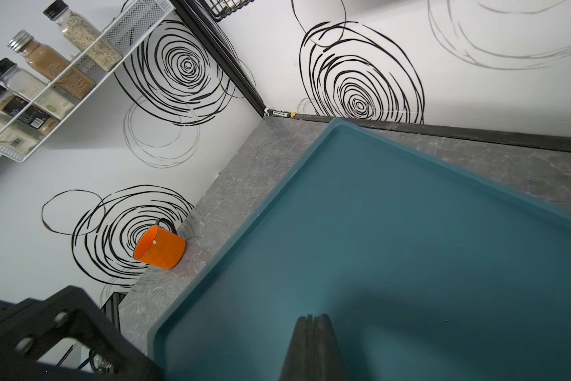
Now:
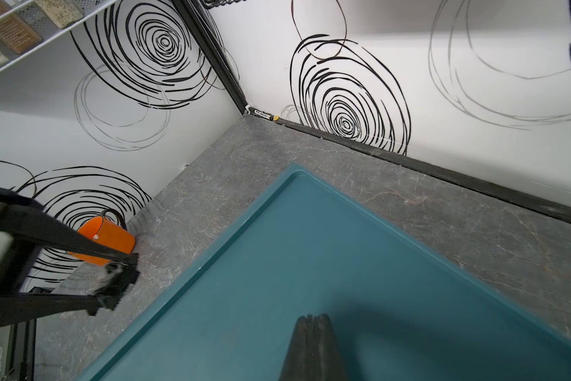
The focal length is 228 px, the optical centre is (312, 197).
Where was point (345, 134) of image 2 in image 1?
[360, 115]
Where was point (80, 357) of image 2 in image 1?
hidden
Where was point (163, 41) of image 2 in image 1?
[186, 64]
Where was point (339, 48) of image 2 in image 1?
[341, 31]
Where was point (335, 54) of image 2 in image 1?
[339, 38]
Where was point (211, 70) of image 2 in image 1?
[230, 82]
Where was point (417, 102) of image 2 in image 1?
[425, 67]
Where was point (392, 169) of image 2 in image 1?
[410, 139]
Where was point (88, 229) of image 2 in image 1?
[148, 237]
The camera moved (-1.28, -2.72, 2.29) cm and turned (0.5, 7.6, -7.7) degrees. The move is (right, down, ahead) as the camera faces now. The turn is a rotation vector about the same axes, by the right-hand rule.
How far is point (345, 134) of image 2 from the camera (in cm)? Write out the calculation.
Same point in image 1: (360, 115)
Lens distortion: small, but non-square pixels can throw off triangulation
Depth by eye ≈ 53.9 cm
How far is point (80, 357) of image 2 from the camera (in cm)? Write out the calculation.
Same point in image 1: hidden, so can't triangulate
Depth by eye ≈ 42.1 cm
